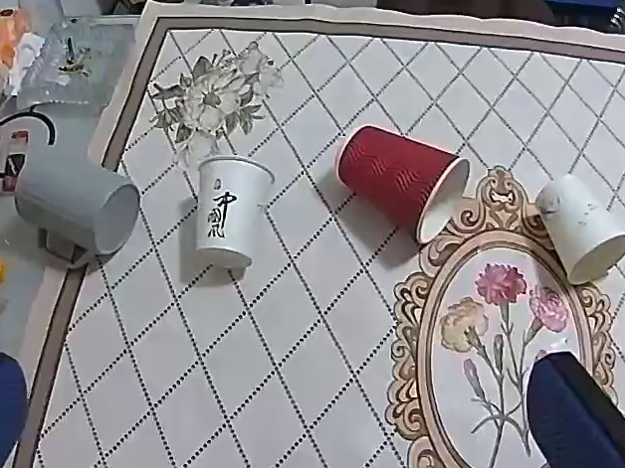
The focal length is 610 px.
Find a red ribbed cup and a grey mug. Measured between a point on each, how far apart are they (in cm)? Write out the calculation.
Red ribbed cup: at (400, 192), depth ≈ 54.4 cm
Grey mug: at (80, 205), depth ≈ 55.0 cm
Gap across the image ≈ 29.5 cm
Depth gap = 55.0 - 54.4 = 0.6 cm
Straight-line distance = √(gap across the image² + depth gap²) = √(29.5² + 0.6²) = 29.5 cm
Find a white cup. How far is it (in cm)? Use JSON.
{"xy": [582, 227], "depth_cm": 51.2}
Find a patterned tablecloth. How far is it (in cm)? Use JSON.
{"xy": [269, 448], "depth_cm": 48.4}
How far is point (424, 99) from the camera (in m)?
0.689
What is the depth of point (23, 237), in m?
0.627
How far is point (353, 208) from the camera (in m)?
0.615
